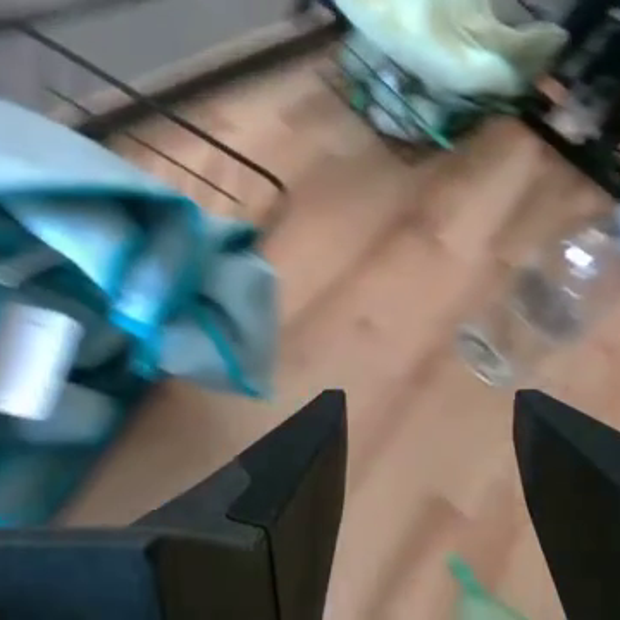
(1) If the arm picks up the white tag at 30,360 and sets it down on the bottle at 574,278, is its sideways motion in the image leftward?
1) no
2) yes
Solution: 1) no
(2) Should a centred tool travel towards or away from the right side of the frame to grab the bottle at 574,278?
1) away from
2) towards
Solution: 2) towards
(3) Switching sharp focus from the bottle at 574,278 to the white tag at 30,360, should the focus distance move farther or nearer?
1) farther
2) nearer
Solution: 2) nearer
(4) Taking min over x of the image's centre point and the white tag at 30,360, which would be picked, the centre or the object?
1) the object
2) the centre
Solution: 1) the object
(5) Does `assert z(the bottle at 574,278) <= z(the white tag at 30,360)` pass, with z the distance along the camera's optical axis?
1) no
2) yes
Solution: 1) no
